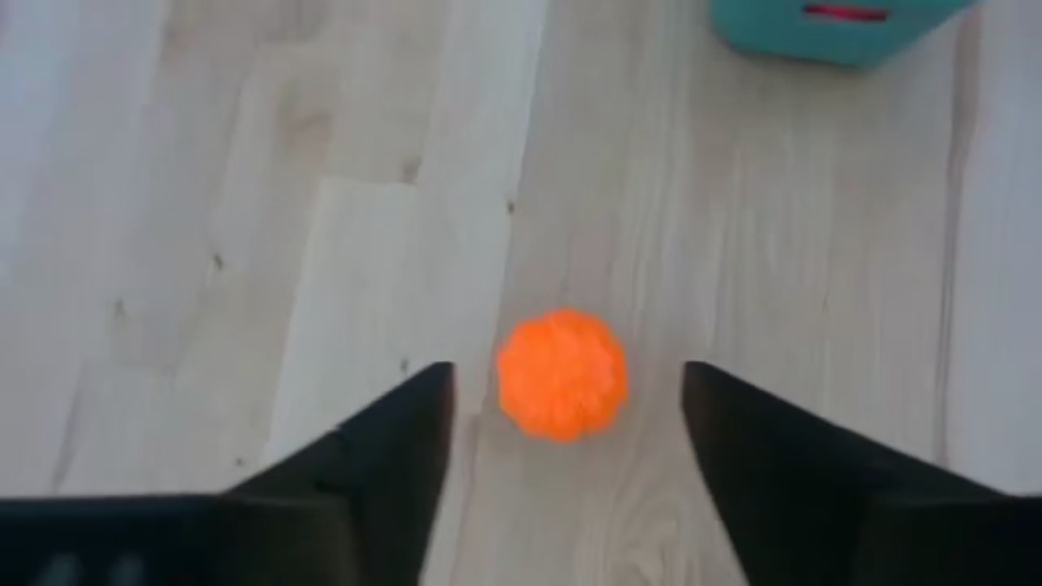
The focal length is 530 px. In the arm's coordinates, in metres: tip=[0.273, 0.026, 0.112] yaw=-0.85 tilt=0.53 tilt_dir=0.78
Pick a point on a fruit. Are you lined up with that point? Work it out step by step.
Fruit: at (560, 375)
Going straight down, the gripper lands at: (562, 392)
Error right in the image ≈ 0.000 m
Error up in the image ≈ 0.006 m
Image right, in the arm's axes = (cos(yaw), sin(yaw)) = (cos(-0.85), sin(-0.85)) = (0.660, -0.751)
Image up, in the arm's axes = (-sin(yaw), cos(yaw)) = (0.751, 0.660)
Move = error right × image right + error up × image up = 0.000 × (0.660, -0.751) + 0.006 × (0.751, 0.660) = (0.005, 0.004) m
Target = tip + move = (0.273, 0.026) + (0.005, 0.004) = (0.278, 0.030) m
Distance to move = √(0.005² + 0.004²) = 0.006 m
Lined up (within 0.02 m)? 0.006 < 0.02, so yes
